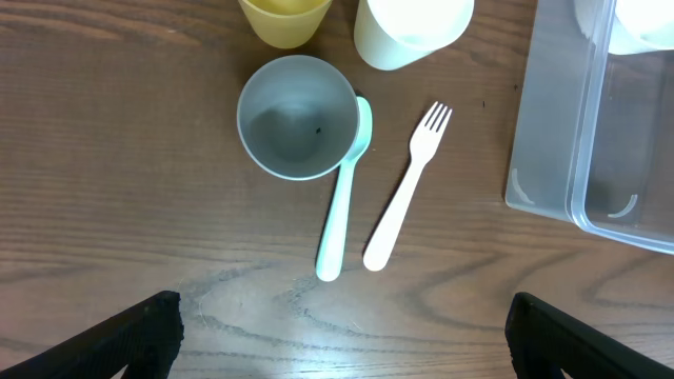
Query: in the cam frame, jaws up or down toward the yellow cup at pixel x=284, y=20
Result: up
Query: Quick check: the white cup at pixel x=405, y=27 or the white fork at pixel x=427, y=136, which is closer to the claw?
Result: white cup
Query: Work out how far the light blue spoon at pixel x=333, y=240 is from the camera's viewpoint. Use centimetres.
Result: 29.9
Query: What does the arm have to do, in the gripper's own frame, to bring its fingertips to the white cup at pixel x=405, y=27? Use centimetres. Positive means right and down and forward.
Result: 4.3, -7.0, 17.2
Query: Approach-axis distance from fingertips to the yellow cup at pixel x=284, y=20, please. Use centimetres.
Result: 17.3
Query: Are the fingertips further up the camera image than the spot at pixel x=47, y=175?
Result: no
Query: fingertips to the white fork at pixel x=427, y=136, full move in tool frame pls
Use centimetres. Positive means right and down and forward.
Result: 8.0, 2.0, 23.0
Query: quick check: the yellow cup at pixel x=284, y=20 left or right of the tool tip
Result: left
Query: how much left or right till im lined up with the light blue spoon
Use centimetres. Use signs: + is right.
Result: -0.5
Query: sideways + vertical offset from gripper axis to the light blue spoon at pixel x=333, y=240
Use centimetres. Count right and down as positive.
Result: -0.5, 9.9
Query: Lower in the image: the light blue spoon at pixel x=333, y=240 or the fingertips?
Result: the fingertips
